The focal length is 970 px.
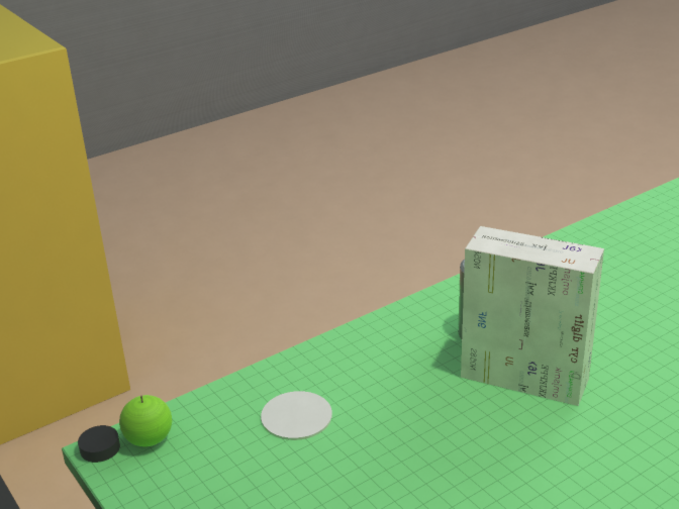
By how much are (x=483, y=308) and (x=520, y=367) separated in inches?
3.81

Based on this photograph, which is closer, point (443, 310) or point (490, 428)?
point (490, 428)

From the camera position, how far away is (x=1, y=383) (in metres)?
2.21

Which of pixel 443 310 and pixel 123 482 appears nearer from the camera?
pixel 123 482

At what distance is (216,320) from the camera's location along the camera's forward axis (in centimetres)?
268.1

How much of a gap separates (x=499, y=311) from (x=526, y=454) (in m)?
0.18

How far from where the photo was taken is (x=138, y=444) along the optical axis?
4.023 feet

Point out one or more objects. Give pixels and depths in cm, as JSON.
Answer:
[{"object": "coaster", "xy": [296, 415], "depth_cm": 128.2}, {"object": "box", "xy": [529, 313], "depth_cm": 124.3}, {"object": "cap", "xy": [98, 443], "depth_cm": 123.0}]

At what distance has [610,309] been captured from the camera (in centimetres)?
147.0

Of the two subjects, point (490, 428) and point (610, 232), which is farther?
point (610, 232)

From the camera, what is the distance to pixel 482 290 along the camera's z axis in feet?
4.12

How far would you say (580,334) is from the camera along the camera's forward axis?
4.024ft

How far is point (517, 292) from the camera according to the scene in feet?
4.05

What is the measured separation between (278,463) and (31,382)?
4.000 ft

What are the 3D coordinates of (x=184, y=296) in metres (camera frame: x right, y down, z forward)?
(-0.445, 0.120, 2.792)

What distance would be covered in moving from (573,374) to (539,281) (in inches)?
5.54

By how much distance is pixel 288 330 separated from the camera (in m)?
2.63

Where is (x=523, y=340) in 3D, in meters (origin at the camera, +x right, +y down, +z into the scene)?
(0.240, 0.112, 1.268)
